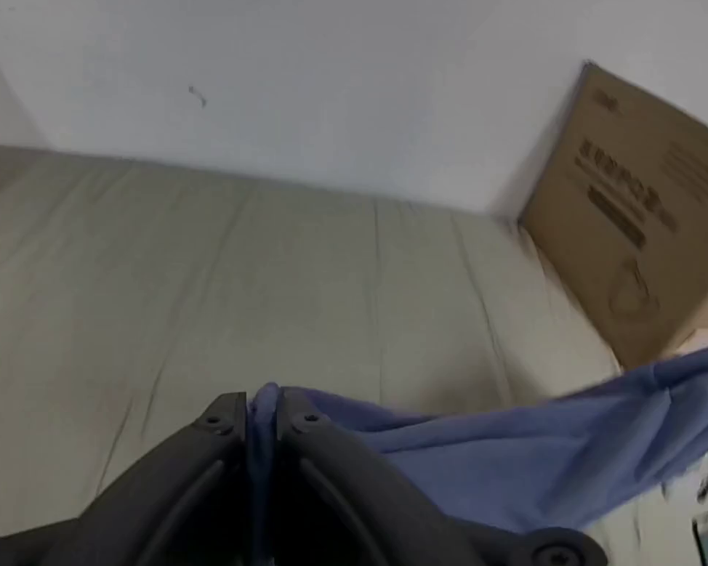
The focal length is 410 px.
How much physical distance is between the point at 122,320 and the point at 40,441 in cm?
20.2

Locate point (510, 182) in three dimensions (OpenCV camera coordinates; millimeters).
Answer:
(449, -265, 1105)

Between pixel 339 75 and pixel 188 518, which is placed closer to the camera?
pixel 188 518

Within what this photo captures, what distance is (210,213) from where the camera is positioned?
28.99 inches

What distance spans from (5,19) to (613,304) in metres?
1.459

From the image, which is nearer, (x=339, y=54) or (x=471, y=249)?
(x=339, y=54)

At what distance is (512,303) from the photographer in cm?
82.3

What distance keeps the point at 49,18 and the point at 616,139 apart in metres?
1.286

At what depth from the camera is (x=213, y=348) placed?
509 mm

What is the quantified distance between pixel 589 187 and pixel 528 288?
0.301 m

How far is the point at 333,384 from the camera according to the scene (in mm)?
532

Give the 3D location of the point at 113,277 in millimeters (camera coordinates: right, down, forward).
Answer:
(-347, 0, 533)

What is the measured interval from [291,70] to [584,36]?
2.508 ft

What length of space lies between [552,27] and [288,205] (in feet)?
2.565

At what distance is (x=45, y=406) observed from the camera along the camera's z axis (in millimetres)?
356

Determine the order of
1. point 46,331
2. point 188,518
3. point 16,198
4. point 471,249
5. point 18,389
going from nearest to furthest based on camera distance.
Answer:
1. point 188,518
2. point 18,389
3. point 46,331
4. point 16,198
5. point 471,249

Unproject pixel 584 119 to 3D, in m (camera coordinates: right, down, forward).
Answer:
(0.609, -0.382, 0.914)

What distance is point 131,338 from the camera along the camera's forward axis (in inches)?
18.53

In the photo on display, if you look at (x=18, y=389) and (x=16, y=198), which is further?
(x=16, y=198)

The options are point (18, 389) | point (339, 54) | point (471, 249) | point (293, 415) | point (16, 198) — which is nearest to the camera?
point (293, 415)

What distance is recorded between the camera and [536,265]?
3.289 ft

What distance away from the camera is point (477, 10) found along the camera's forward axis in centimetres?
76.9

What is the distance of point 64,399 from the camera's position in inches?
14.66
